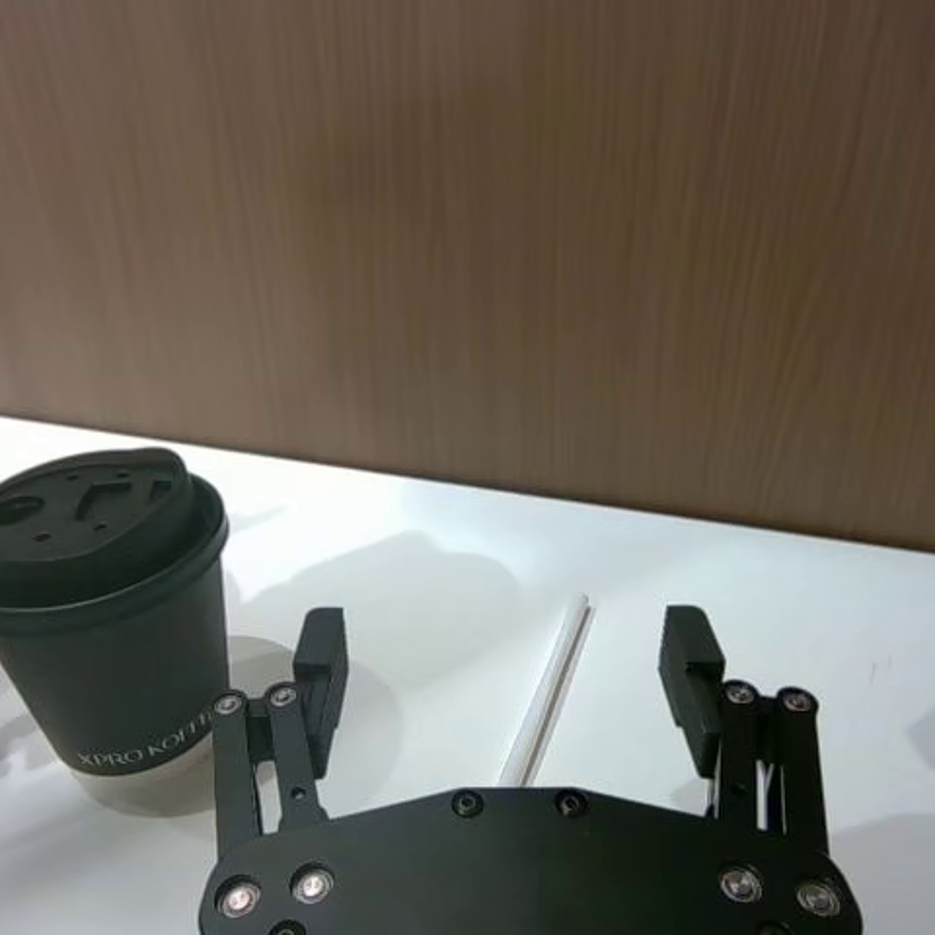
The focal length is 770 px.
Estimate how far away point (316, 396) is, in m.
0.478
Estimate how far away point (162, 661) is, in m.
0.249
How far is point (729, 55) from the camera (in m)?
0.322
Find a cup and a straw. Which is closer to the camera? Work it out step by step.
Cup: at (102, 602), depth ≈ 22.5 cm
Straw: at (544, 692), depth ≈ 32.1 cm
Compare the depths: 22.5 < 32.1
Closer to the camera: cup
